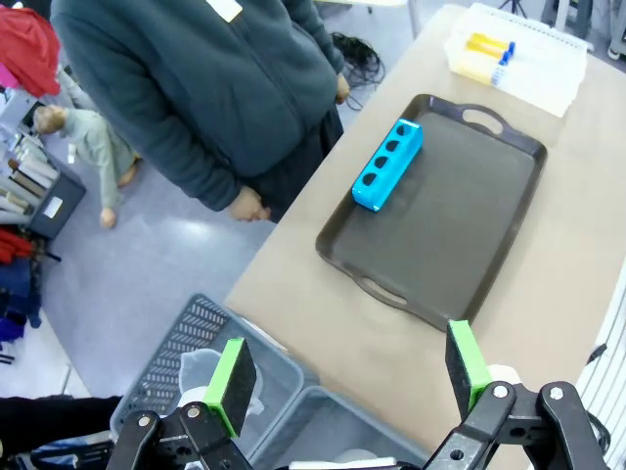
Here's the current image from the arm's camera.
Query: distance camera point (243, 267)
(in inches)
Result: 67
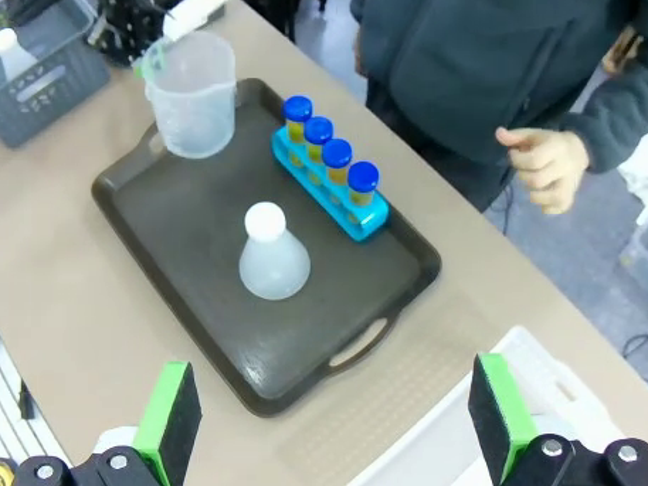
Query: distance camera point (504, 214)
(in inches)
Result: 65
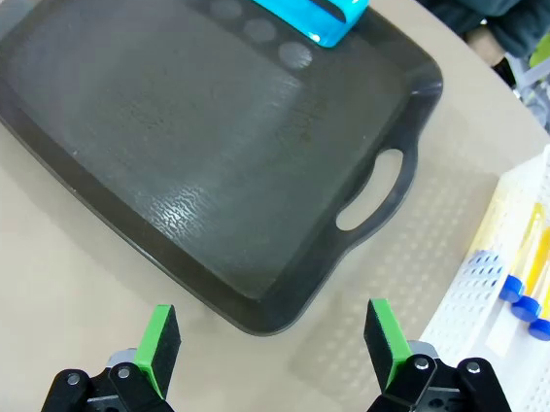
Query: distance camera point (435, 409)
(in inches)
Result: 3
